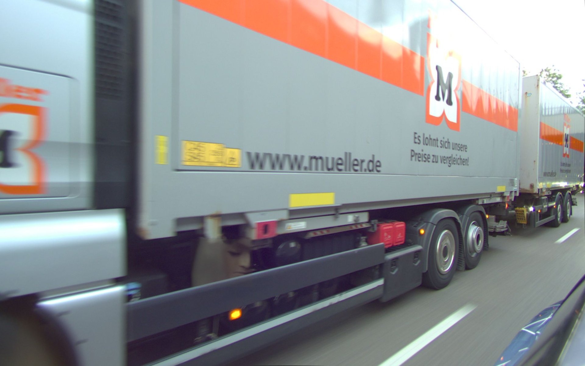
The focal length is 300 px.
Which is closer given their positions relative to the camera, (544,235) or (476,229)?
(476,229)

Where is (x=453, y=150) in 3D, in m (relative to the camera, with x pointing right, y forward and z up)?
(2.28, 4.18, 0.38)

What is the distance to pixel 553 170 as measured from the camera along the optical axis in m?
8.22

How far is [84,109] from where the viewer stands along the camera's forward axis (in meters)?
1.50

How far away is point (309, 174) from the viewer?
2.42 metres

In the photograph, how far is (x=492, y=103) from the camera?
5158mm

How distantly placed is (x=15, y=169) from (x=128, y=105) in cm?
57

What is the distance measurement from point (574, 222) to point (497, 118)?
8011mm

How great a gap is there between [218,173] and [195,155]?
19 centimetres

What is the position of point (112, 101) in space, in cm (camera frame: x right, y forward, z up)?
(-91, 157, 39)

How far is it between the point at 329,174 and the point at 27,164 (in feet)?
6.39

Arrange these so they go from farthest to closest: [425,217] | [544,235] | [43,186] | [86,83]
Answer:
[544,235] > [425,217] > [86,83] > [43,186]

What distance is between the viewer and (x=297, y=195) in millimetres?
2348

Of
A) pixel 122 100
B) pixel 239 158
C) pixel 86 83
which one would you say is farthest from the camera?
pixel 239 158

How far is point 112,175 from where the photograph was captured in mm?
1546

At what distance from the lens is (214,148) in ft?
5.86

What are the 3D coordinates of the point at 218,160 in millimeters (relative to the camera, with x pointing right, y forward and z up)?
(-423, 1821, 107)

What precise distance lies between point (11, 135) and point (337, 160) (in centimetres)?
205

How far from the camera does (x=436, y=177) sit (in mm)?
3834

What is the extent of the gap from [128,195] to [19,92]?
654 mm

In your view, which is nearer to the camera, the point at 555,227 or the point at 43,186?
the point at 43,186

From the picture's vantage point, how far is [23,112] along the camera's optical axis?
129 cm
